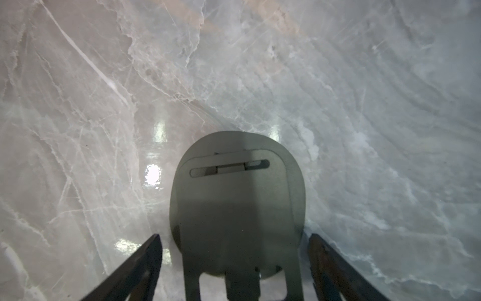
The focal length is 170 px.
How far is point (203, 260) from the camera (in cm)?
8.9
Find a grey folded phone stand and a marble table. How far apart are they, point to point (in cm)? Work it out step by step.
Grey folded phone stand: pixel (234, 195), depth ≈ 9.0 cm
Marble table: pixel (364, 130), depth ≈ 10.8 cm
Offset in the image plane ≈ 9.0 cm
Depth offset = 10.8 - 9.0 = 1.8 cm
Straight-line distance = sqrt(offset in the image plane^2 + depth offset^2) = sqrt(9.0^2 + 1.8^2) = 9.2 cm
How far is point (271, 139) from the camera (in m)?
0.107
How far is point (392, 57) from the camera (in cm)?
11.2
